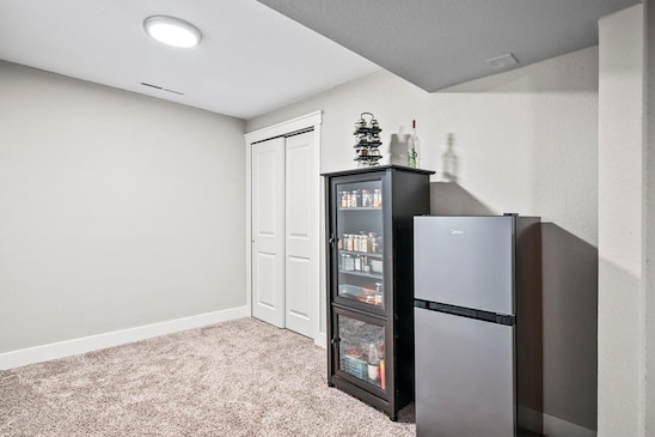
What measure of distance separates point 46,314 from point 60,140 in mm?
1563

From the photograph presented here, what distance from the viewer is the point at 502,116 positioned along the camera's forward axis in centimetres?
220

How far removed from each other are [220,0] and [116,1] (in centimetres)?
61

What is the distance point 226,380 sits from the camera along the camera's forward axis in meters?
2.76

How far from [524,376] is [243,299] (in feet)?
11.6

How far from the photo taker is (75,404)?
2.46 m

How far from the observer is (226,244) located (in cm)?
444

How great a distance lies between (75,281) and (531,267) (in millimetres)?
3802

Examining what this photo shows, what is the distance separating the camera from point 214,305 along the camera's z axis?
4306mm

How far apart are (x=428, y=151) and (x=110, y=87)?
10.3ft

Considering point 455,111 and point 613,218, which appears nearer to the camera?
point 613,218

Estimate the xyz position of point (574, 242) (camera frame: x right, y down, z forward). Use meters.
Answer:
(1.40, 0.14, 1.91)

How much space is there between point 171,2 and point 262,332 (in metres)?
3.12

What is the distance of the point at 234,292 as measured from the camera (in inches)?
177

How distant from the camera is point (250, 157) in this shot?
453cm

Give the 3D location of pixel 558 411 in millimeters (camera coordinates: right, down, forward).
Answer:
(1350, 1123, 1961)

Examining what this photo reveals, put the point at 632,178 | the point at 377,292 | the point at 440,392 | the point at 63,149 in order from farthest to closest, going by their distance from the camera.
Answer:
the point at 63,149 → the point at 377,292 → the point at 440,392 → the point at 632,178

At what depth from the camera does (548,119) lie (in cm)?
201

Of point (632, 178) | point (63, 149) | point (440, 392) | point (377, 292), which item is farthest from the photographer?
point (63, 149)

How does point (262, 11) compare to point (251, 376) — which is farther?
point (251, 376)

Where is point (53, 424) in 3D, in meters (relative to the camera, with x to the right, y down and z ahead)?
(-1.69, 1.27, 2.23)

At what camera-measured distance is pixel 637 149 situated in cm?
147

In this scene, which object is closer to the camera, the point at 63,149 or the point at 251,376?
the point at 251,376
